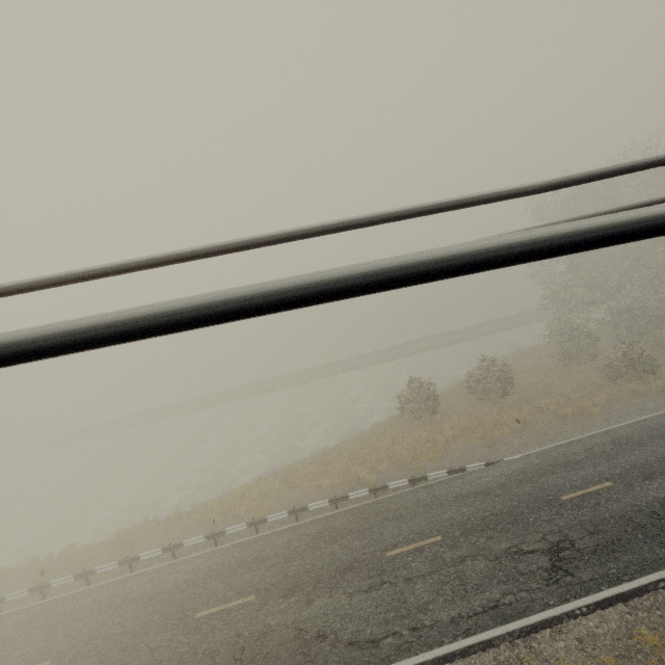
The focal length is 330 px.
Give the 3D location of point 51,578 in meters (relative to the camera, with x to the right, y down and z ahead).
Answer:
(-14.33, 12.53, 16.95)

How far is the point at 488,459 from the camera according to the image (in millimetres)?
17594

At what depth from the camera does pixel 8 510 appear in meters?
28.2

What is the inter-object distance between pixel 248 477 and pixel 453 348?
30.8 m

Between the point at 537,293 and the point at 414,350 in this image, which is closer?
the point at 414,350

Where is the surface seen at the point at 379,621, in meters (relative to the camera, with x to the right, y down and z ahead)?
(1.48, 9.08, 10.43)

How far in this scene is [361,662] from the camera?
31.1 feet

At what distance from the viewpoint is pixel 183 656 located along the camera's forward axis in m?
10.9

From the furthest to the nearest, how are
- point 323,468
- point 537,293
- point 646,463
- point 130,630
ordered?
1. point 537,293
2. point 323,468
3. point 646,463
4. point 130,630

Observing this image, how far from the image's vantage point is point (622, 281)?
26.2m

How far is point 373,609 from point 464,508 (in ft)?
18.6

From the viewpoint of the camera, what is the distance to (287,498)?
1875cm

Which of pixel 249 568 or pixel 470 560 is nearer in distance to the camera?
pixel 470 560

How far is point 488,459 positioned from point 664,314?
20.3 m

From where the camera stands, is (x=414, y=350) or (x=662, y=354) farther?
(x=414, y=350)

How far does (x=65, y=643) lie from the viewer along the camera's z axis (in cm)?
1247

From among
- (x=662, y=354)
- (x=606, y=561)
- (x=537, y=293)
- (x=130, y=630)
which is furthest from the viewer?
(x=537, y=293)

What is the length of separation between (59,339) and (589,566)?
15044 mm

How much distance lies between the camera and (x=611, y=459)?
14.9 m

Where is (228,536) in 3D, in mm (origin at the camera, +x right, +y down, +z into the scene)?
(-5251, 10266, 16719)
